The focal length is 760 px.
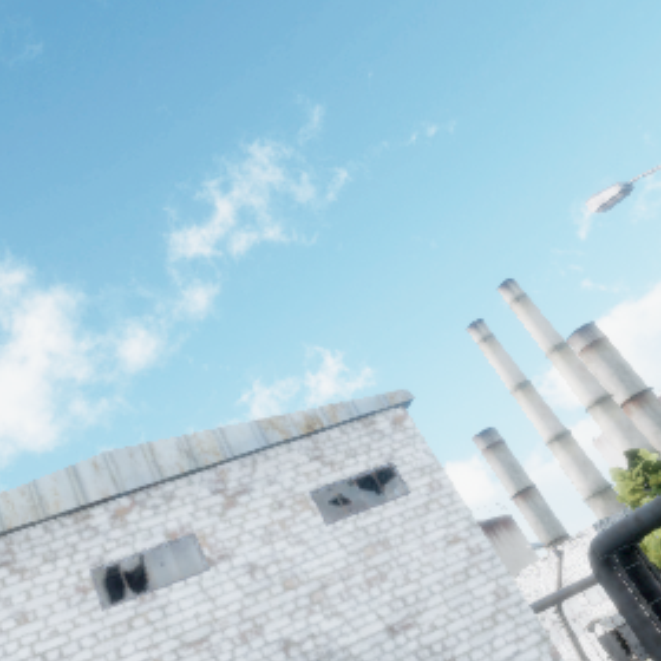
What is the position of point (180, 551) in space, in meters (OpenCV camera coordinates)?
(-5.51, 7.80, 26.24)

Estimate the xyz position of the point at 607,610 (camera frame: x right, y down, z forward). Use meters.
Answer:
(16.98, 17.92, 52.52)

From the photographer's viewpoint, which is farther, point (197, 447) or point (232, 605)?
point (197, 447)

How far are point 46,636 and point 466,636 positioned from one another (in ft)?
35.0

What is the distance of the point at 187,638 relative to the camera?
1801cm

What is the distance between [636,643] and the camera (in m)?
50.3

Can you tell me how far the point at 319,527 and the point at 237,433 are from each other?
3422mm

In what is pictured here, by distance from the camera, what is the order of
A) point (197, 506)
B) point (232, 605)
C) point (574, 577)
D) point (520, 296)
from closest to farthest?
point (232, 605), point (197, 506), point (574, 577), point (520, 296)

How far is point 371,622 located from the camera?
1985cm

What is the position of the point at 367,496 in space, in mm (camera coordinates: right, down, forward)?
(964, 5759, 26839)

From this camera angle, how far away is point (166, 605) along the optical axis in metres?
18.3

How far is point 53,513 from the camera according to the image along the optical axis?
18302mm

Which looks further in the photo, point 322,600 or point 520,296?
point 520,296

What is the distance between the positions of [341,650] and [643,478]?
32.7 meters

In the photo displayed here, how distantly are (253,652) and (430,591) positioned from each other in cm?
519

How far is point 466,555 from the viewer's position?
861 inches

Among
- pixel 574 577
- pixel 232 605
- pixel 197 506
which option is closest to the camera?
pixel 232 605

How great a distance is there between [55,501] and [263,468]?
5846 mm

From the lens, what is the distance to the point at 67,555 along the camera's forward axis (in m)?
18.1

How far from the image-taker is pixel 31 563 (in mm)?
17719

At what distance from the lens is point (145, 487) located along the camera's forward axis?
1970 centimetres

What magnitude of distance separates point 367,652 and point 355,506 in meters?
7.78

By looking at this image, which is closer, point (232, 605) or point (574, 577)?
point (232, 605)
